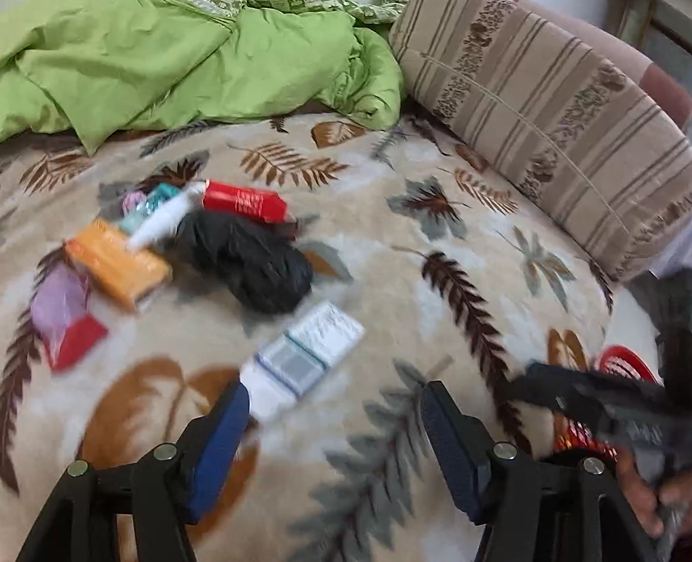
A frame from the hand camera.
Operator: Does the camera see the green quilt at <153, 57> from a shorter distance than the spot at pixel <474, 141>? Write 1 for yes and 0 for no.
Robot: 1
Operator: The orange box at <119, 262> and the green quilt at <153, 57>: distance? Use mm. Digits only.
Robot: 392
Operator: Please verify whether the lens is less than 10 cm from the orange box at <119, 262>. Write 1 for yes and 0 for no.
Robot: 0
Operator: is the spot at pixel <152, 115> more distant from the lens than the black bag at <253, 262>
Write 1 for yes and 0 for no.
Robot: 1
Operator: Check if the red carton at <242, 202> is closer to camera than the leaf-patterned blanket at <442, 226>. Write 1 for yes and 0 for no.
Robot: 1
